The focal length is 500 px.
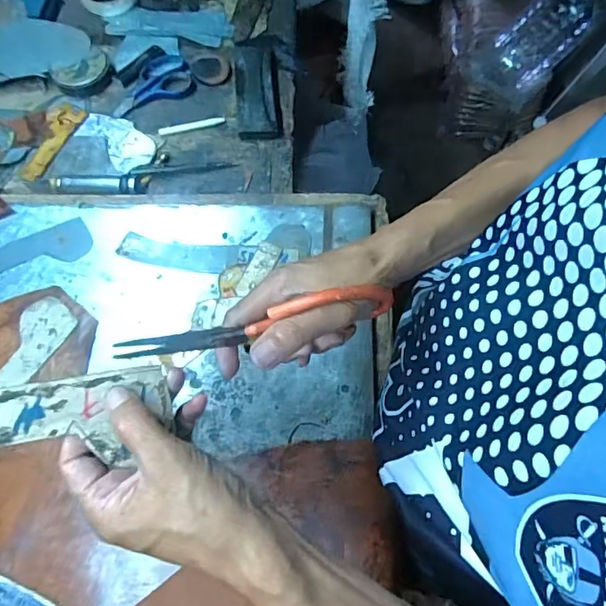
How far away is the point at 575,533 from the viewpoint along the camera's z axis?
227mm

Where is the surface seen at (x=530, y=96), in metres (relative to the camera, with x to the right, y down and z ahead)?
(0.728, -0.662, 1.515)

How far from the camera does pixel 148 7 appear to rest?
753mm

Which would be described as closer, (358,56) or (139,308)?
(139,308)

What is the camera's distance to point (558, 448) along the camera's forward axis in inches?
8.93

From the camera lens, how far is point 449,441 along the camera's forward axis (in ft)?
1.035

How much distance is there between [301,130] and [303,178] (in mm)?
147

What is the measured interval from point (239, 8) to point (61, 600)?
0.782m

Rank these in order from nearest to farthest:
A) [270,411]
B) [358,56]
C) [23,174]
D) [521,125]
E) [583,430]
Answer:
[583,430], [270,411], [23,174], [358,56], [521,125]

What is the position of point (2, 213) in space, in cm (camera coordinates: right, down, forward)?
(-34.2, -10.4, 56.9)

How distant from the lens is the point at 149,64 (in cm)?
66.7

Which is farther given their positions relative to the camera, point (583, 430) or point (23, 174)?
point (23, 174)

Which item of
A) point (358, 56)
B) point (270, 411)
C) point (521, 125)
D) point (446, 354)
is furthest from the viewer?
point (521, 125)

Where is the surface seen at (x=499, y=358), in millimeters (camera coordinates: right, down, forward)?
(122, 34, 308)

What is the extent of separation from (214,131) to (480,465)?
1.711 ft

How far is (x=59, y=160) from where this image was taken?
617 millimetres

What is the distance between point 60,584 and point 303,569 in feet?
0.945

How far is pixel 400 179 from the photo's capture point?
166.6cm

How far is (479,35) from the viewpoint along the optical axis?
1615 millimetres

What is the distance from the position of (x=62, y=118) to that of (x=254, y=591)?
609 millimetres

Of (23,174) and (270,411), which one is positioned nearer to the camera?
(270,411)

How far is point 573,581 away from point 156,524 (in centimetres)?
19.8

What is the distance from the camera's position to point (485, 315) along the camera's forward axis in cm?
32.7
